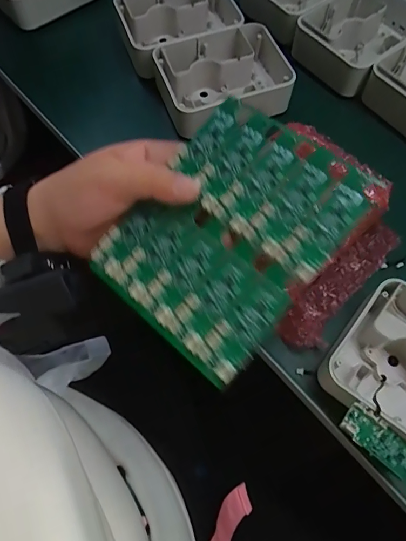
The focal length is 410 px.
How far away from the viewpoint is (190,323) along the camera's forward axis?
0.240 meters

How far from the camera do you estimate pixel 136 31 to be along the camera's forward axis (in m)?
0.467

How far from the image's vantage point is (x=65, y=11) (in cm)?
52.3

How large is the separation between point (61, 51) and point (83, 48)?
0.030m

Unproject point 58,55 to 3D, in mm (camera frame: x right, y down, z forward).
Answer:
(-203, -301, 576)

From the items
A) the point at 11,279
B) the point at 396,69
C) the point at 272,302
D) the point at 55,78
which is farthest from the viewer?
the point at 55,78

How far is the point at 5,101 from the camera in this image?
63.2 centimetres

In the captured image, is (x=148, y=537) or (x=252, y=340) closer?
(x=252, y=340)

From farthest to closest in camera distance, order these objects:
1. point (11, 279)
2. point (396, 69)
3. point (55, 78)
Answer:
point (55, 78) > point (396, 69) > point (11, 279)

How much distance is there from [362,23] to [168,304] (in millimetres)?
403

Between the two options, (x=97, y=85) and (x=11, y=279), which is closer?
(x=11, y=279)

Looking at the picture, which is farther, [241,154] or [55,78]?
[55,78]

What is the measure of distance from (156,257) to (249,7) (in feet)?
1.306

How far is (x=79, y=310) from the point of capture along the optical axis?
0.513 m

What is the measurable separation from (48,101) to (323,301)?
1.804ft

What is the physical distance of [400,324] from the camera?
0.337 metres

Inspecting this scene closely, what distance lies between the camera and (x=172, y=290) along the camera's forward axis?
0.821 feet

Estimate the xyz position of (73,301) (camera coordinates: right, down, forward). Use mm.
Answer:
(-158, 38, 503)

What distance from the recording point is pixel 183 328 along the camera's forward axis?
23.9cm

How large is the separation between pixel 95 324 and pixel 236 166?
34.2cm

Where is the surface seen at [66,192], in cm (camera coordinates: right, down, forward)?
(-9.3, -5.3, 28.0)

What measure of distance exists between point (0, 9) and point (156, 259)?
0.420 metres

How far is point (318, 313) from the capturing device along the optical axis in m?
0.352
